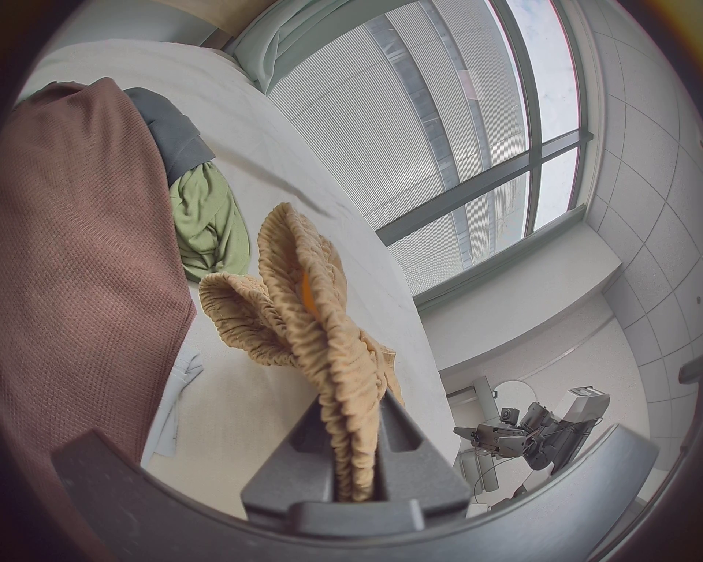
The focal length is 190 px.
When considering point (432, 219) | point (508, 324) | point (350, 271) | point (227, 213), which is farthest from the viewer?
point (508, 324)

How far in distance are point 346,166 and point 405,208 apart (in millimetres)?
574

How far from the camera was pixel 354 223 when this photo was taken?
0.859 meters

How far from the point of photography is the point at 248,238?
0.682ft

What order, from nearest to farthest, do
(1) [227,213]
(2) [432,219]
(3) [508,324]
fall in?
(1) [227,213]
(2) [432,219]
(3) [508,324]

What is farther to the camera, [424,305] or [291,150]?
[424,305]

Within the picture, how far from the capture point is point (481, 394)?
1.775m

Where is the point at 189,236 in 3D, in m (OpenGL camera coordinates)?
(-0.143, 0.040, -0.135)

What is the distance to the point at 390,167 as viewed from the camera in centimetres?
110.9

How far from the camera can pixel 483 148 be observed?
1.067m

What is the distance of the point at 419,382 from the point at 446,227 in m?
1.378

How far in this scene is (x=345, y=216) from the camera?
0.757 metres

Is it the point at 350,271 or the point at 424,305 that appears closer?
the point at 350,271

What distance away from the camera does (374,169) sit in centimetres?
110.2

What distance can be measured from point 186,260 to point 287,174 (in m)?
0.371

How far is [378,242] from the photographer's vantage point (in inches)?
46.93

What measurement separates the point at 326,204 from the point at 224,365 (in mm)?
559

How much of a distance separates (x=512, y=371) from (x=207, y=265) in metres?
3.052

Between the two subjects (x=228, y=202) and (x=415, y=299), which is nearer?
(x=228, y=202)

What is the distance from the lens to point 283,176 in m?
0.394

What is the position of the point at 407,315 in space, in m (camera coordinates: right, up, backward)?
(0.295, -0.176, -0.963)

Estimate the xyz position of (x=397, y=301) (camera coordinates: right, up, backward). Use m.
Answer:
(0.218, -0.092, -0.879)

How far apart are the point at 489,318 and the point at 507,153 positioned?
1.615 meters
